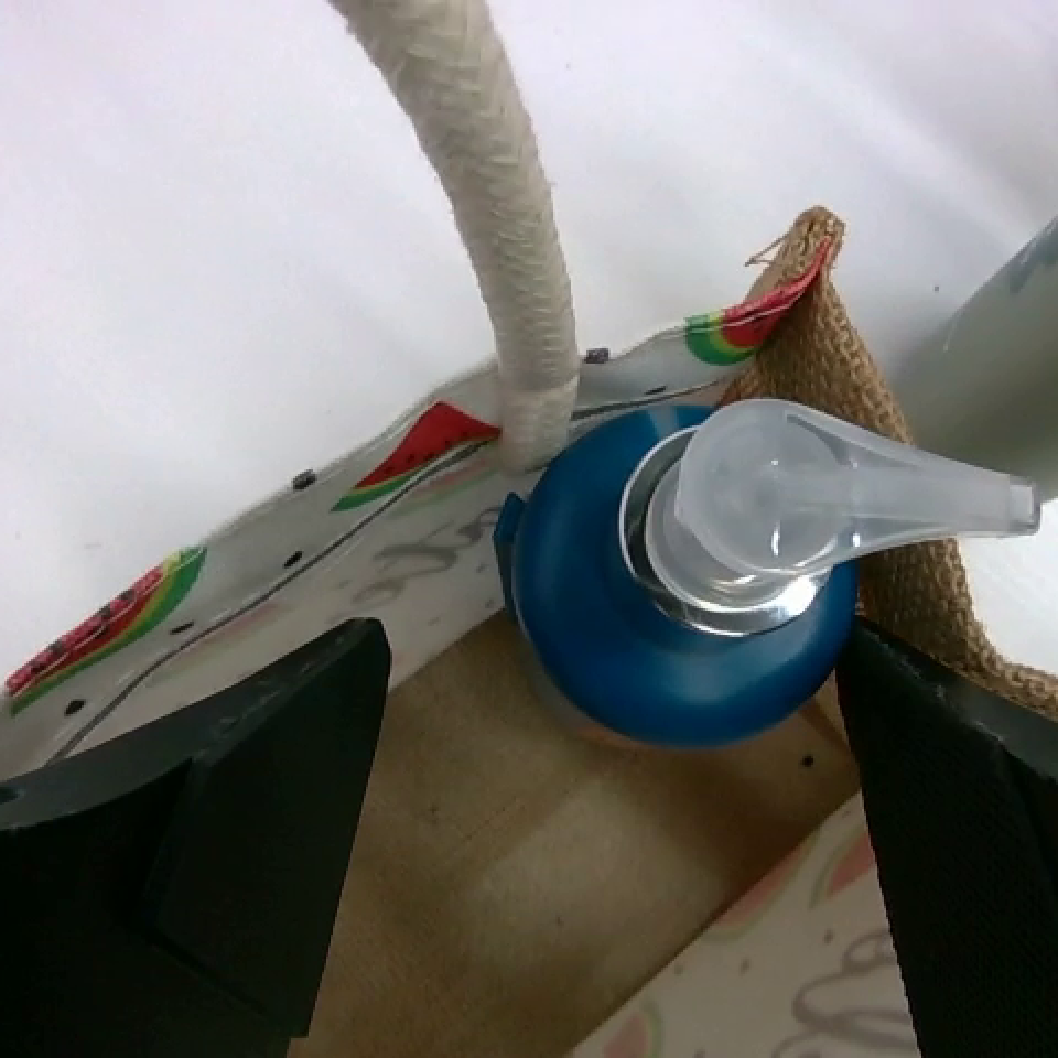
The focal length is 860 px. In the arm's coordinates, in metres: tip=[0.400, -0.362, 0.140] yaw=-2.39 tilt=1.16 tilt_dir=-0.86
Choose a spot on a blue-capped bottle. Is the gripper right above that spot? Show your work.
Blue-capped bottle: at (677, 567)
Spot straight below the gripper: (602, 641)
Offset right in the picture ≈ 0.004 m
Offset up in the picture ≈ 0.000 m
Picture right, in the arm's axes = (cos(yaw), sin(yaw)) = (cos(-2.39), sin(-2.39)) = (-0.731, -0.683)
Picture up, in the arm's axes = (-sin(yaw), cos(yaw)) = (0.683, -0.731)
Move = offset right · picture right + offset up · picture up = 0.004 · (-0.731, -0.683) + 0.000 · (0.683, -0.731) = (-0.003, -0.003) m
New position = tip + move = (0.400, -0.362) + (-0.003, -0.003) = (0.397, -0.365) m
Distance to move = √((-0.003)² + (-0.003)²) = 0.004 m
Lined up (within 0.02 m)? 0.004 < 0.02, so yes
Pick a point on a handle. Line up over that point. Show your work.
Handle: at (437, 49)
Spot straight below the gripper: (602, 641)
Offset right in the picture ≈ -0.020 m
Offset up in the picture ≈ 0.030 m
Picture right, in the arm's axes = (cos(yaw), sin(yaw)) = (cos(-2.39), sin(-2.39)) = (-0.731, -0.683)
Picture up, in the arm's axes = (-sin(yaw), cos(yaw)) = (0.683, -0.731)
Move = offset right · picture right + offset up · picture up = -0.020 · (-0.731, -0.683) + 0.030 · (0.683, -0.731) = (0.035, -0.008) m
New position = tip + move = (0.400, -0.362) + (0.035, -0.008) = (0.435, -0.370) m
Distance to move = √(0.035² + (-0.008)²) = 0.036 m
Already lined up (within 0.02 m)? 0.036 ≥ 0.02, so no
